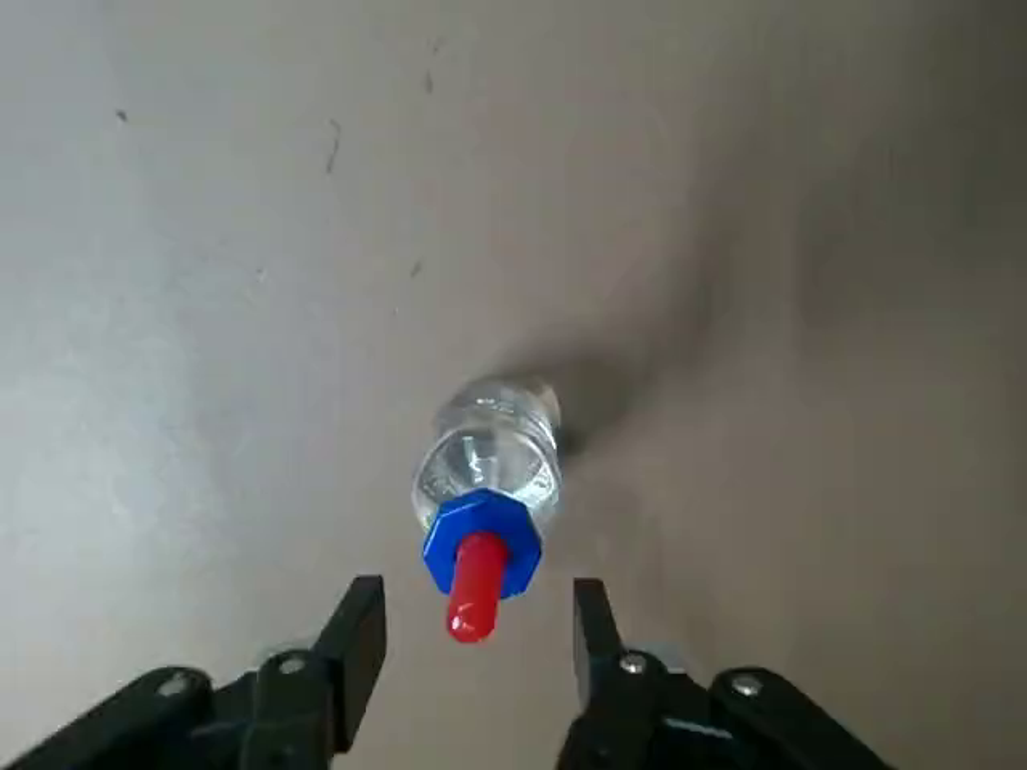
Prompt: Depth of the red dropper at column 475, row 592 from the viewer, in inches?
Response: 6.6 in.

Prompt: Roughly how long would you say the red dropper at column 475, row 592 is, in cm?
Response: 3.2 cm.

